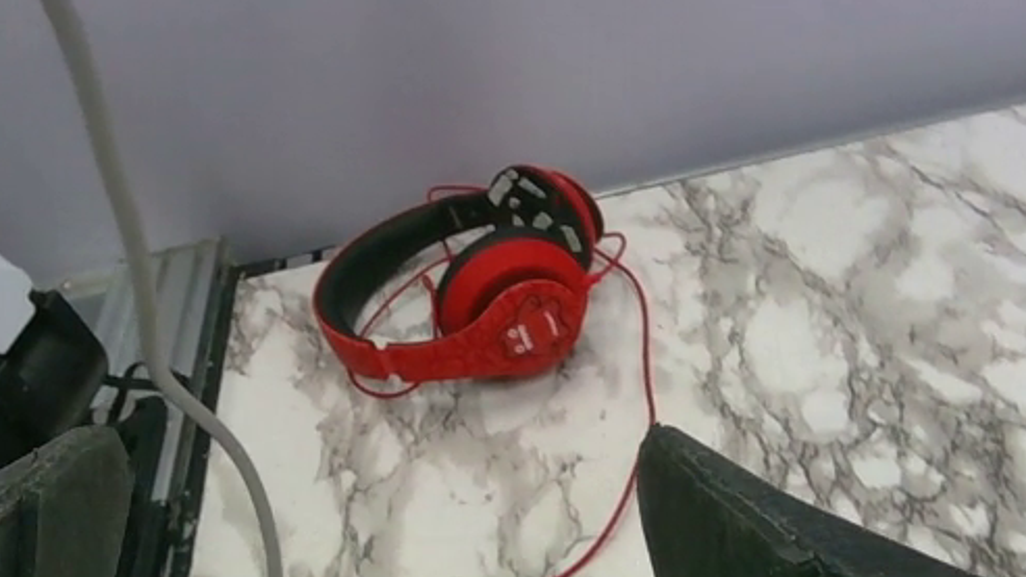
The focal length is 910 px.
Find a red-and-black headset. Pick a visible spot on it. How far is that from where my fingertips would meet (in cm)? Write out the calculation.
Where the fingertips would meet: at (379, 446), depth ≈ 14.9 cm
Red-and-black headset: at (513, 292), depth ≈ 49.6 cm
Ahead = object depth − fingertip depth = 49.6 − 14.9 = 34.7 cm
Right of the fingertips ≈ 6.1 cm
Down from the fingertips ≈ -4.0 cm
Distance = √(ahead² + right² + down²) = √(34.7² + 6.1² + (-4.0)²) = 35.5 cm
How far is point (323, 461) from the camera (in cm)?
53.7
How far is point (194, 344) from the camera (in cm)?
65.5
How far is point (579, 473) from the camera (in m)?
0.484
